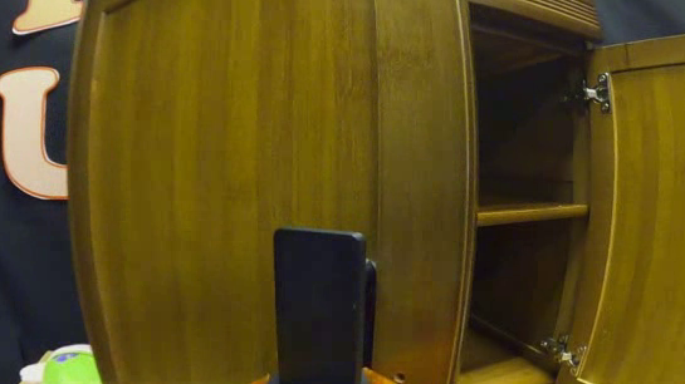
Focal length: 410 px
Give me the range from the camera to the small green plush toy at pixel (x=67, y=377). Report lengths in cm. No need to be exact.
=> 45cm.
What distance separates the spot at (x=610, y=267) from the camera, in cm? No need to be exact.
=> 39cm.
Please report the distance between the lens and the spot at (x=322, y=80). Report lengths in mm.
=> 164mm.
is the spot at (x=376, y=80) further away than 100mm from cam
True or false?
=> True.
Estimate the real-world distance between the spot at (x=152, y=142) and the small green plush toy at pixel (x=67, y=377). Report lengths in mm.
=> 518mm.
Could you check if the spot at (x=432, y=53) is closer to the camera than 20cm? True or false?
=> True.
